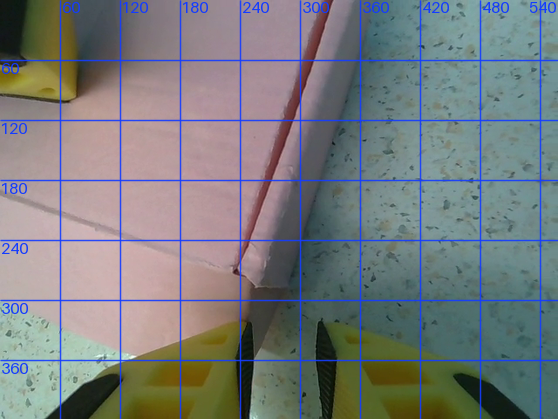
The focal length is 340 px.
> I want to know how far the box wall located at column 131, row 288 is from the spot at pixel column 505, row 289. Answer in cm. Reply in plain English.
Roughly 11cm in a straight line.
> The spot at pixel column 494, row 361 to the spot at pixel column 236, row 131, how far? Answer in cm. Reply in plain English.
Close to 10cm.
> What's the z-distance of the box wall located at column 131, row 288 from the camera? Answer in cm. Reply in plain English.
Roughly 10cm.
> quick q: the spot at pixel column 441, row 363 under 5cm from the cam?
No.
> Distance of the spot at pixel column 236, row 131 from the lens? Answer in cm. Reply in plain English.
9cm or so.
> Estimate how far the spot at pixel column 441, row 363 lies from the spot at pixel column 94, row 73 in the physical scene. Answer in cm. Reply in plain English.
Approximately 12cm.
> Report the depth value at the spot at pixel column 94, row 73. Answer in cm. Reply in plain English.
The camera is 11cm from the spot at pixel column 94, row 73.
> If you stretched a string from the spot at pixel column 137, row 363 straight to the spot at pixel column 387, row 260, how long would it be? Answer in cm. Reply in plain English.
Around 8cm.
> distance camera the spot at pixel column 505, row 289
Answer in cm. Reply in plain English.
I'd say 10cm.
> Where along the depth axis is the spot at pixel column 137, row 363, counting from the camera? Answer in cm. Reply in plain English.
About 7cm.
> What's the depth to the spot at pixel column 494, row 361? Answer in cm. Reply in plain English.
The spot at pixel column 494, row 361 sits about 10cm away.
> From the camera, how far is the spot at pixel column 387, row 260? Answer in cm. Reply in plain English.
Depth: 11cm.
